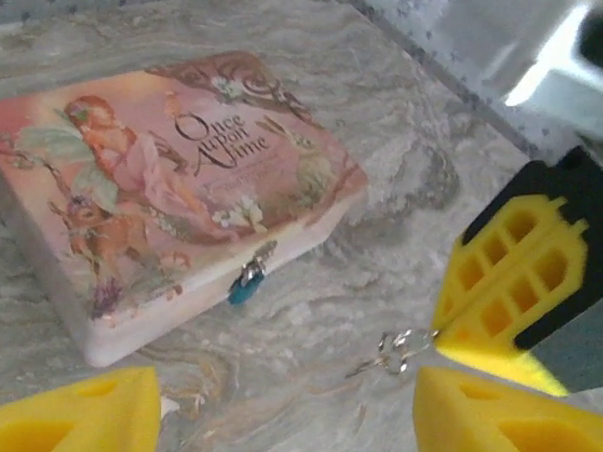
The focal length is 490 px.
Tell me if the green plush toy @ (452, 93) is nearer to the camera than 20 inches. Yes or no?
I don't see a green plush toy.
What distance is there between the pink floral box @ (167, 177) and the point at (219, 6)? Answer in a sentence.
My estimate is 15.6 inches.
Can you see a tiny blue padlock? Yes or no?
yes
